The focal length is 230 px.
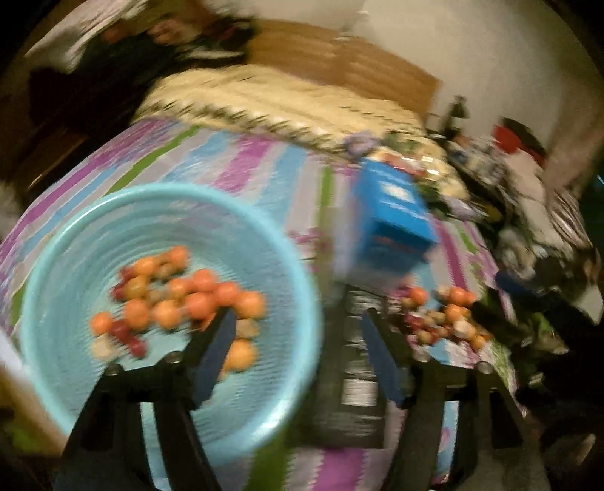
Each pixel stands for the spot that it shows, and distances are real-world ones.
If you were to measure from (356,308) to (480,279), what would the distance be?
53.8 centimetres

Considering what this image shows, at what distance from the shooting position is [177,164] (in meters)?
0.484

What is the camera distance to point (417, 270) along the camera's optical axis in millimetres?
487

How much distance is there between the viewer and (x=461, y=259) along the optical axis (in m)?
0.564

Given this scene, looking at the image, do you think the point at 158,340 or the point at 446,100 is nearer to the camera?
the point at 158,340

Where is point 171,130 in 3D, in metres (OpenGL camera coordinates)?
(-0.412, 0.385, -0.580)

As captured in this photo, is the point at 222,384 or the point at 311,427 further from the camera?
the point at 222,384

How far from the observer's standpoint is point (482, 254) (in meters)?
0.621

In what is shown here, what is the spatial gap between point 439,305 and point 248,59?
6.026 feet

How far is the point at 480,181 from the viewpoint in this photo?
107.8 cm

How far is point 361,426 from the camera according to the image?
0.159 m

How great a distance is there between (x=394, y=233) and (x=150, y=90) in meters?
1.366

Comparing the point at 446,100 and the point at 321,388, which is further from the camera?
the point at 446,100

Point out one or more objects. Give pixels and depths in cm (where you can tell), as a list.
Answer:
- striped bed (264, 167): 57.6 cm
- blue bowl (68, 241)

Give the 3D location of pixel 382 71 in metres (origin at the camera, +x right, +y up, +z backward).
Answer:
(0.586, 1.303, -1.222)

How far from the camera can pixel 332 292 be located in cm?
27.6

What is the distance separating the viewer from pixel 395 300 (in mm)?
398

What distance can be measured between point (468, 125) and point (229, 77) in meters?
1.836
